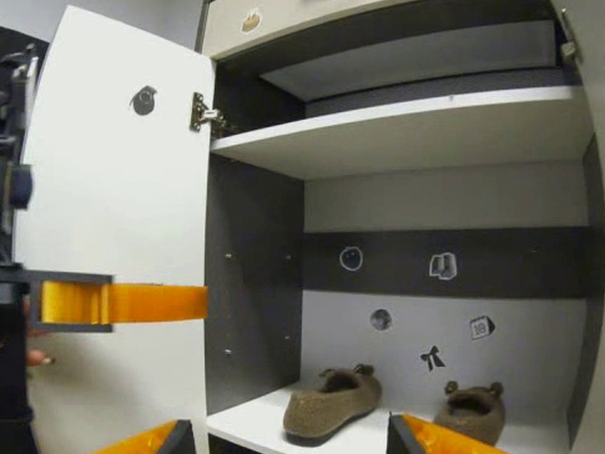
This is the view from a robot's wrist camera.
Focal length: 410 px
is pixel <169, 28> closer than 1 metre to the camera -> No
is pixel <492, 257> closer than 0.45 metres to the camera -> No
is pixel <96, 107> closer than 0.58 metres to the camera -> Yes
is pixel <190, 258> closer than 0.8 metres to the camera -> Yes
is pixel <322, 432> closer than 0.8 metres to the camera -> Yes
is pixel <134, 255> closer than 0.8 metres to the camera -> Yes
